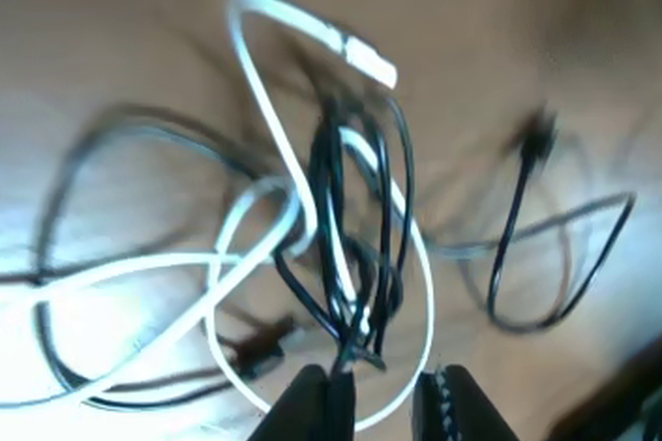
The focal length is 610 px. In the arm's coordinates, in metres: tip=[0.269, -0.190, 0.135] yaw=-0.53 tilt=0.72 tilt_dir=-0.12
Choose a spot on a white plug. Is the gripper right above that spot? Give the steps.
White plug: pixel (368, 68)
Going straight down, the gripper lands at: (114, 217)
Offset right in the picture ≈ 0.106 m
Offset up in the picture ≈ 0.049 m
Picture right, in the arm's axes = (cos(yaw), sin(yaw)) = (cos(-0.53), sin(-0.53)) = (0.863, -0.506)
Picture up, in the arm's axes = (-sin(yaw), cos(yaw)) = (0.506, 0.863)
Move = offset right · picture right + offset up · picture up = 0.106 · (0.863, -0.506) + 0.049 · (0.506, 0.863) = (0.116, -0.011) m
New position = tip + move = (0.269, -0.190) + (0.116, -0.011) = (0.385, -0.201) m
Length of the move = √(0.116² + (-0.011)²) = 0.117 m
Lined up (within 0.02 m)? 0.117 ≥ 0.02, so no
